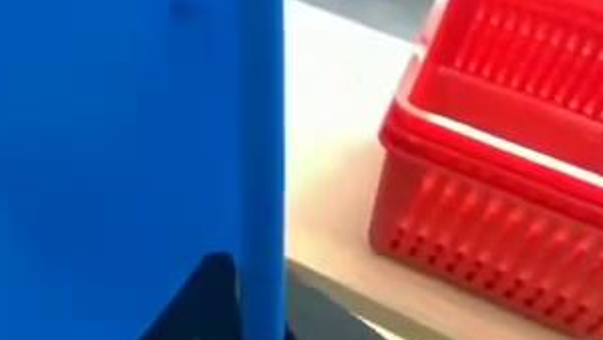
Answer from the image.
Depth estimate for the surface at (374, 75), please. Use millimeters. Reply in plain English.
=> Close to 364 mm.
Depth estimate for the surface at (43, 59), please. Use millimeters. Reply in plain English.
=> Close to 132 mm.
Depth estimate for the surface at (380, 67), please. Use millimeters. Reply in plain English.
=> Close to 372 mm.
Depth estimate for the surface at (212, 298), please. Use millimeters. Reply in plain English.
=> Close to 84 mm.
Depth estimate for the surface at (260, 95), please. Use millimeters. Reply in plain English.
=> Close to 63 mm.
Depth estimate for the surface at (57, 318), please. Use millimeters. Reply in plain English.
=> Close to 149 mm.
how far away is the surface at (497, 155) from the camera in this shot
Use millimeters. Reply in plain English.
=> Somewhere near 204 mm.
